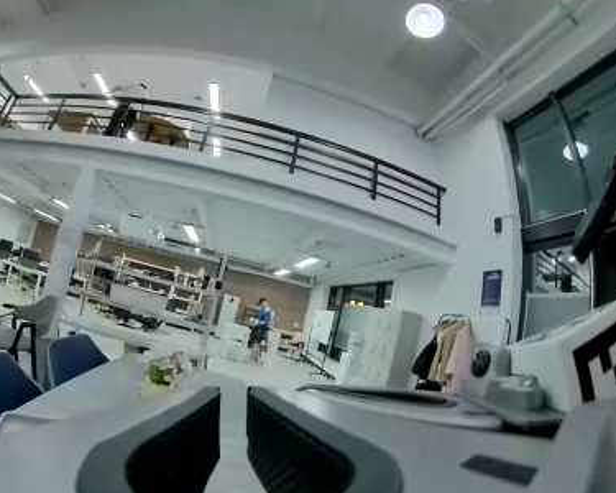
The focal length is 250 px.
<question>Depth order question: does the spot at pixel column 92, row 385 come after the spot at pixel column 427, row 119 going away from the camera?</question>
<answer>no</answer>
<question>Depth order question: does the spot at pixel column 99, row 194 come after the spot at pixel column 398, row 74 going away from the camera?</question>
<answer>no</answer>
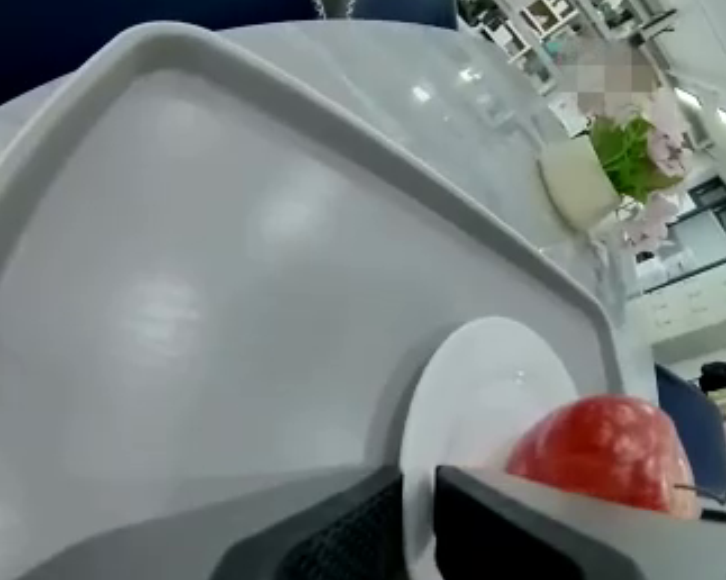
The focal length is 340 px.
<question>Depth order question: does the spot at pixel column 470, row 97 come after the spot at pixel column 180, row 201 going away from the camera?</question>
<answer>yes</answer>
<question>Depth order question: does the spot at pixel column 646, row 97 come after the spot at pixel column 311, row 48 going away from the camera?</question>
<answer>yes</answer>
